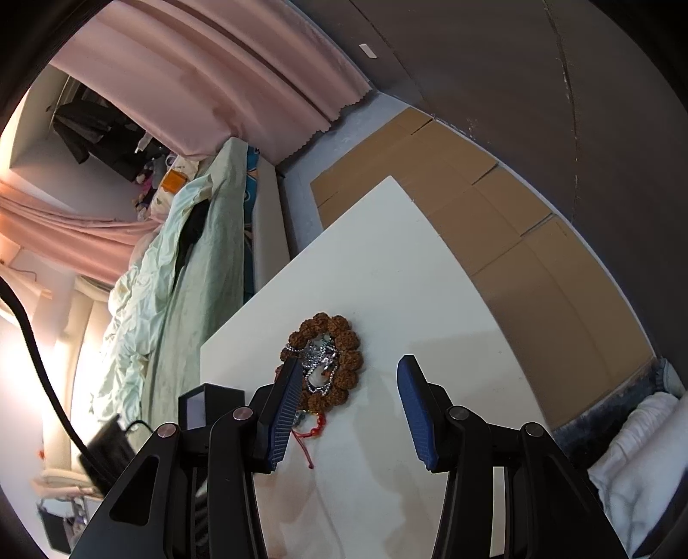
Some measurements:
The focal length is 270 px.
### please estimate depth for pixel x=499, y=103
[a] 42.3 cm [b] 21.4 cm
a

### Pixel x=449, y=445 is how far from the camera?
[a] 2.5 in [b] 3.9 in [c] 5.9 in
a

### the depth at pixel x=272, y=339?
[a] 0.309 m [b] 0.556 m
a

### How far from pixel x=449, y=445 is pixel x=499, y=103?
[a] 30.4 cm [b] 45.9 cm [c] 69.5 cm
c

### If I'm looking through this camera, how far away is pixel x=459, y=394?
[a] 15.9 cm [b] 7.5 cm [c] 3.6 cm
a

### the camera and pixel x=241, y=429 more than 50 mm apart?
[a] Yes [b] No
a

